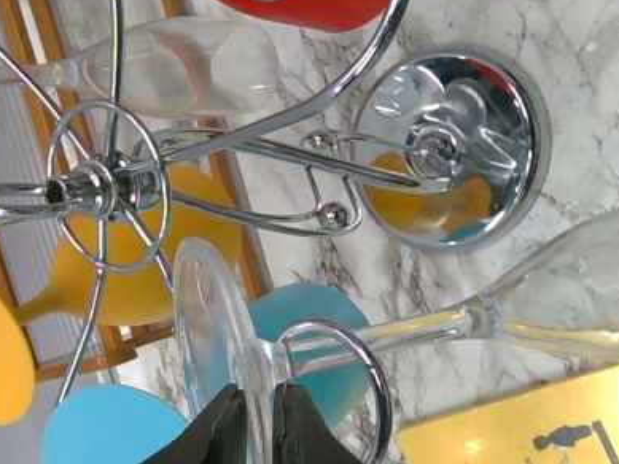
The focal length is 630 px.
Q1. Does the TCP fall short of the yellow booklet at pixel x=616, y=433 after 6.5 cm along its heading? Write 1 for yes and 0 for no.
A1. 1

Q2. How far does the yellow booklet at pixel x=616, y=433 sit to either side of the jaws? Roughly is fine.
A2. It's 23 cm right.

